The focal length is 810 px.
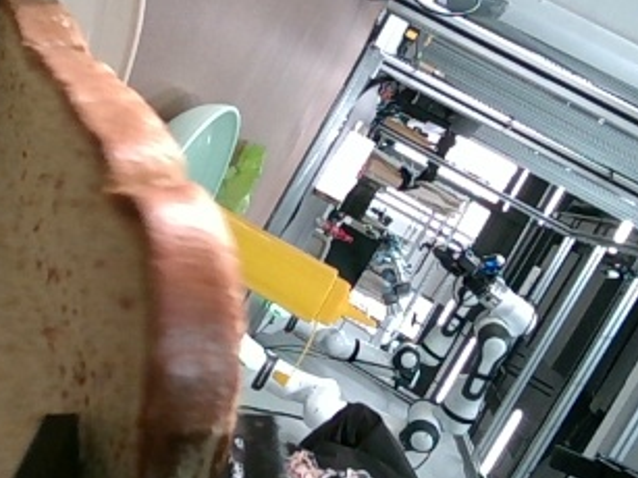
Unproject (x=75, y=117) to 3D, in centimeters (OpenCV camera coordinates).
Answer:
(-4.8, -2.4, 15.3)

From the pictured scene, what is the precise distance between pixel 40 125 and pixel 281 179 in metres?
1.128

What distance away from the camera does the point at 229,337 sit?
13.1 centimetres

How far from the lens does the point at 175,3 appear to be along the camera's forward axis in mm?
373

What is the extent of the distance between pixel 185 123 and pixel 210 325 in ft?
1.087

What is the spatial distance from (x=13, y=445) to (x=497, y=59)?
1.256 meters

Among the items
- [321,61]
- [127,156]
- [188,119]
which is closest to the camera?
[127,156]

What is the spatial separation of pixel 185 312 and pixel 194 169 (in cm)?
42.6

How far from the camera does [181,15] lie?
1.276ft

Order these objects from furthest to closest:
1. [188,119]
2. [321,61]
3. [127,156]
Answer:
[321,61]
[188,119]
[127,156]

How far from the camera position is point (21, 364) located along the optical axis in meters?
0.182

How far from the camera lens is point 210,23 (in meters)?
0.446

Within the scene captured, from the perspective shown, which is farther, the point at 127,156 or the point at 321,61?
the point at 321,61

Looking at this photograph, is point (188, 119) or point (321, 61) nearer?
point (188, 119)

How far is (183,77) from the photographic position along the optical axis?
45.3 centimetres

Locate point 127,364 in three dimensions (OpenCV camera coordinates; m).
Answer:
(-0.032, 0.021, 0.133)

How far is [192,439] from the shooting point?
12.8cm

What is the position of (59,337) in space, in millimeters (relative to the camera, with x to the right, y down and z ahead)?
(-53, 20, 161)

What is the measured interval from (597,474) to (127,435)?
0.775 meters

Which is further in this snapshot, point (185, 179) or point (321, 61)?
point (321, 61)

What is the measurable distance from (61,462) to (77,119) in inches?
2.51

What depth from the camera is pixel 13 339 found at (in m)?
0.187

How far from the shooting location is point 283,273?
24.48 inches
